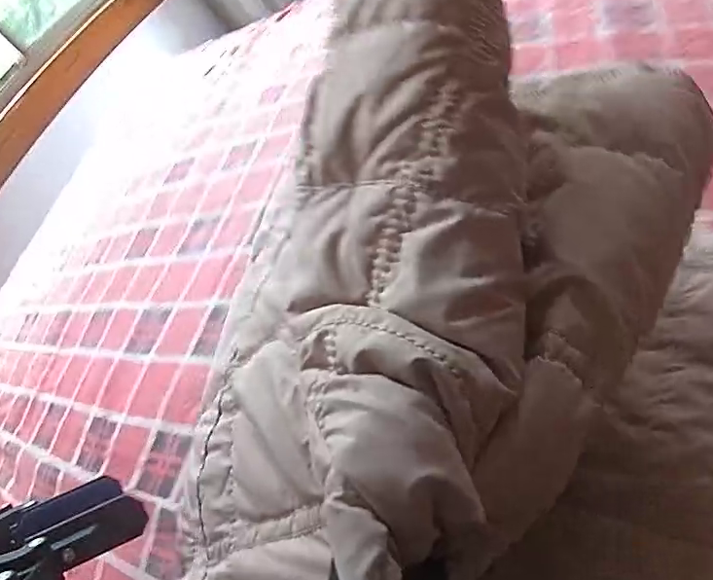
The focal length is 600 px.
front-most of point (133, 258), point (254, 43): point (133, 258)
front-most of point (588, 64), point (128, 61): point (588, 64)
front-most of point (459, 505), point (48, 478): point (459, 505)
point (574, 46) depth value: 452 millimeters
straight-line distance point (128, 61) to point (574, 46): 1659 millimeters
